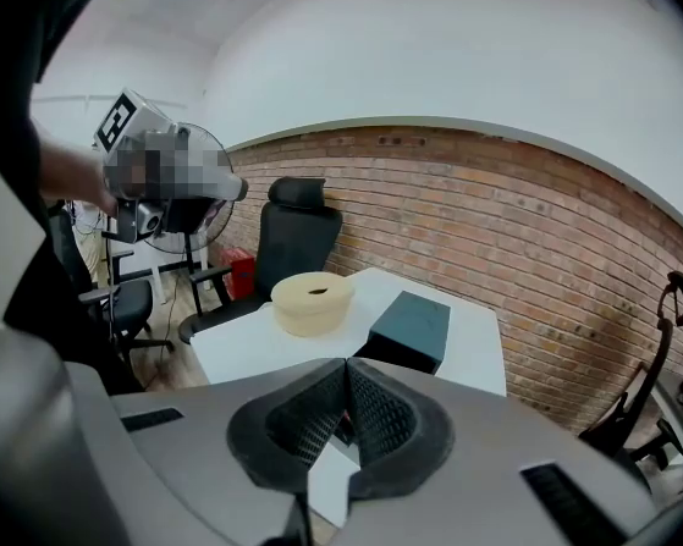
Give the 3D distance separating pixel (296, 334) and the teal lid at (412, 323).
26.6 centimetres
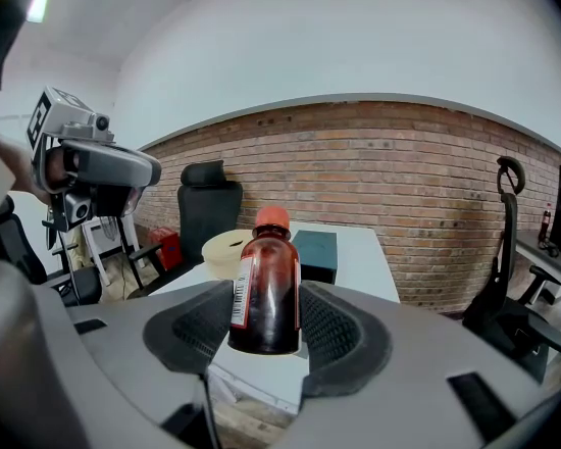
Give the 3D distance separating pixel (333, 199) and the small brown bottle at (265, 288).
85.4 centimetres
